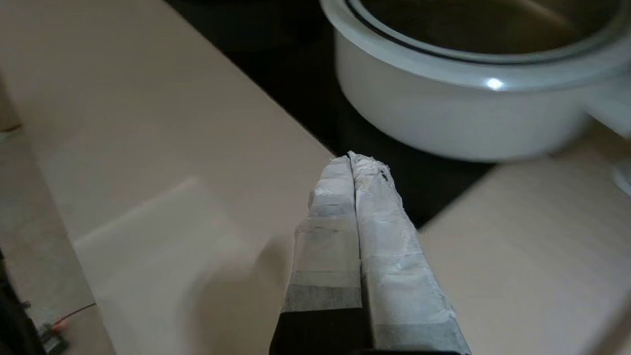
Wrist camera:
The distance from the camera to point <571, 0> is 45 centimetres.
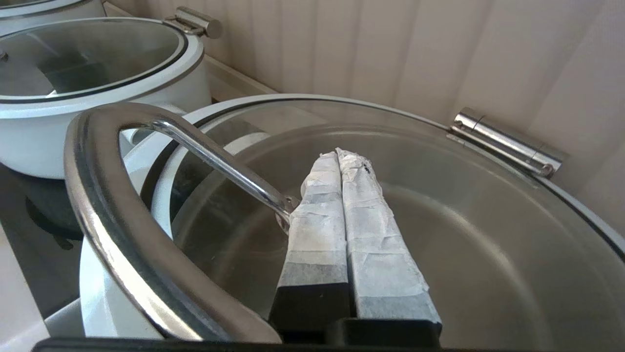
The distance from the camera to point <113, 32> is 56 centimetres.
